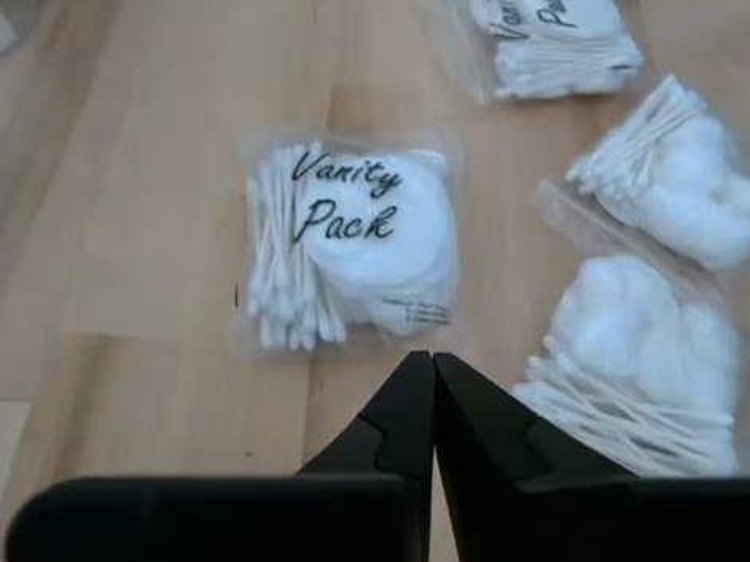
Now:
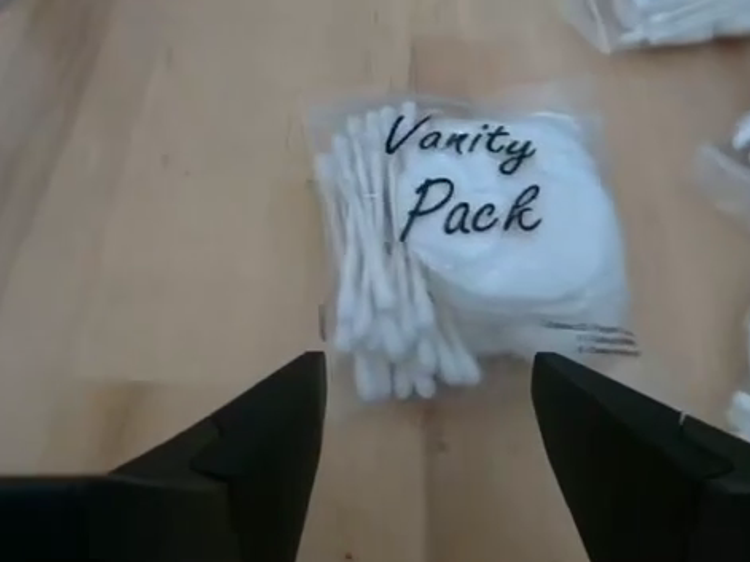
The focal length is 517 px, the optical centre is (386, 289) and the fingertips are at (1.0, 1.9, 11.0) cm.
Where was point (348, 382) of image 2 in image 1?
[256, 337]
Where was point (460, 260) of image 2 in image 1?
[334, 256]
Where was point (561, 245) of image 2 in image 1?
[404, 248]
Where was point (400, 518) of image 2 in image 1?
[285, 430]
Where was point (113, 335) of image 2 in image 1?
[93, 301]
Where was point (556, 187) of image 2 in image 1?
[410, 207]
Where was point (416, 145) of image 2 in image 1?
[314, 175]
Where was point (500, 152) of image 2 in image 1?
[374, 181]
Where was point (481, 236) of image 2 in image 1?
[349, 240]
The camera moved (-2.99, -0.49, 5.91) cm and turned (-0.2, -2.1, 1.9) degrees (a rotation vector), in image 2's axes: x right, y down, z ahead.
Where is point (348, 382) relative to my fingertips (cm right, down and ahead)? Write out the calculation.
Same point in image 1: (256, 337)
Lens distortion: small
With the camera's turn undone = (256, 337) rotated by (0.2, 2.1, -1.9) degrees = (278, 339)
Shift in x = 278 - 348 = -70 px
Pixels from centre = 278 - 386 = -108 px
Depth = (focal length · move right - pixels from centre · move ahead) / shift = (517 · (-2.99) - (-108) · 5.91) / (-70) = (-1545.83 - (-638.28)) / (-70) = -907.55 / (-70) = 13.0 cm
Right of the camera = (x - centre x) · depth / focal length = (348 - 386) · 13.0 / 517 = -1.0 cm
Down from the camera = (y - centre y) · depth / focal length = (382 - 289) · 13.0 / 517 = 2.3 cm
From the fingertips = (right, down, depth) - fingertips = (-1.0, 2.3, 13.0) - (1.0, 1.9, 11.0) = (-2.0, 0.4, 2.0) cm
Would the fingertips close on that exact spot? no
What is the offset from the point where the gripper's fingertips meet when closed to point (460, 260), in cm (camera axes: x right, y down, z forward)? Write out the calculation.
Same point in image 1: (334, 256)
Lens distortion: small
With the camera's turn undone = (334, 256) rotated by (0.2, 2.1, -1.9) degrees = (352, 256)
Shift in x = 352 - 460 = -108 px
Pixels from centre = 352 - 386 = -34 px
Depth = (focal length · move right - pixels from centre · move ahead) / shift = (517 · (-2.99) - (-34) · 5.91) / (-108) = (-1545.83 - (-200.94)) / (-108) = -1344.89 / (-108) = 12.5 cm
Right of the camera = (x - centre x) · depth / focal length = (460 - 386) · 12.5 / 517 = 1.8 cm
Down from the camera = (y - centre y) · depth / focal length = (260 - 289) · 12.5 / 517 = -0.7 cm
From the fingertips = (right, down, depth) - fingertips = (1.8, -0.7, 12.5) - (1.0, 1.9, 11.0) = (0.8, -2.6, 1.5) cm
Would the fingertips close on that exact spot? no
